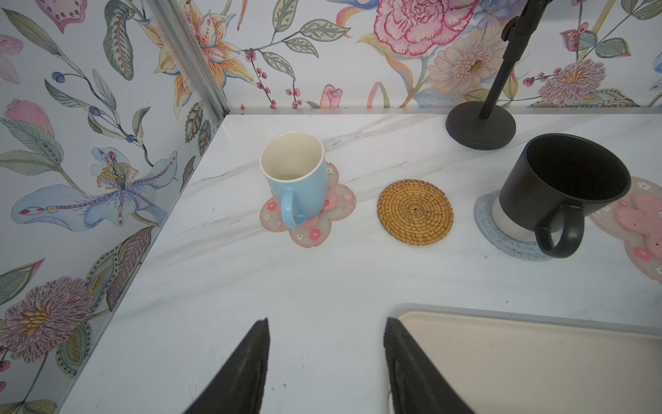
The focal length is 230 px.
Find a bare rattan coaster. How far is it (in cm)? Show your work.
Position in the image: (414, 210)
Edge pixels: (378, 212), (452, 212)
Span in the image = 452 - 378 = 74 px
True span: about 10.7 cm
Distance from the camera = focal length * true span / span in the image = 230 * 10.7 / 74 = 33.3 cm
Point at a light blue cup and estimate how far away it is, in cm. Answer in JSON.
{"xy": [293, 164], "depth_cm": 34.5}
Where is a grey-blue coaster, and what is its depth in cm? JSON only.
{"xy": [525, 250], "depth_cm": 29.9}
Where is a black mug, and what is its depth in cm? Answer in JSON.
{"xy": [566, 177], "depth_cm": 27.7}
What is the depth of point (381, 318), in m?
0.279
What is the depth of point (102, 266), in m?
0.354
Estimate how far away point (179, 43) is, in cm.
44.3
